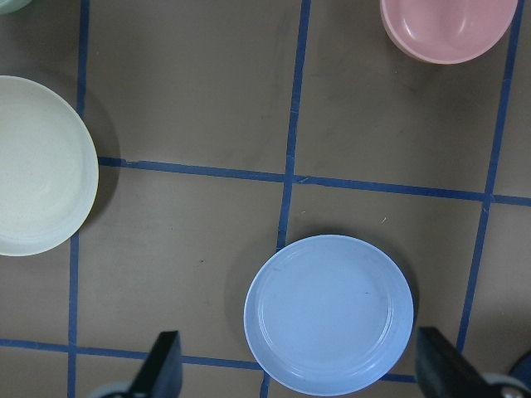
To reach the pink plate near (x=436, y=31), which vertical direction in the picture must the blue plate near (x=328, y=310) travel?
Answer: up
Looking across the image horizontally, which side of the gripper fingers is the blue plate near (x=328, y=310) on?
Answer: right
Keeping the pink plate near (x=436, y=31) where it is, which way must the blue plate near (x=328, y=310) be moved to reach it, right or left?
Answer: right
